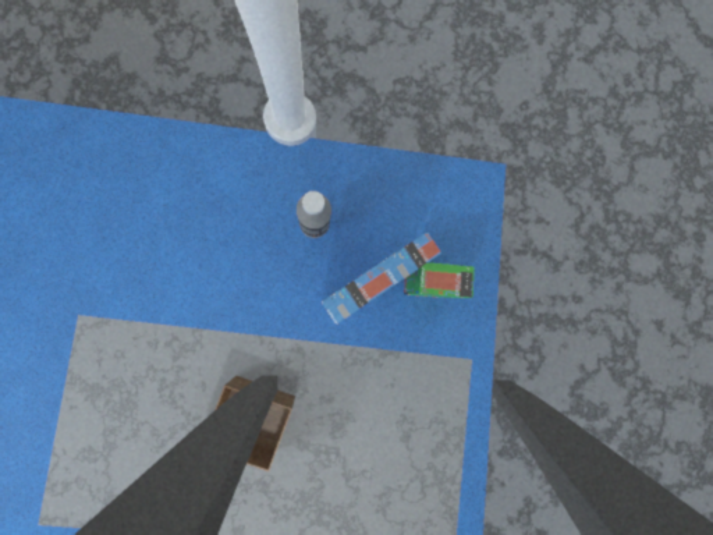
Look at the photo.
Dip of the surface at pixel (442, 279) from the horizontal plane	0 deg
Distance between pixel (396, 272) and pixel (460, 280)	17.3 cm
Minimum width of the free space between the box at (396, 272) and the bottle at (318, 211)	9.4 cm
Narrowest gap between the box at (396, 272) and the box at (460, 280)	0.9 cm
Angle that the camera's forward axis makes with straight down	7 deg
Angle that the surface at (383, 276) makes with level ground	0 deg
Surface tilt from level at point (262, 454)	90 deg
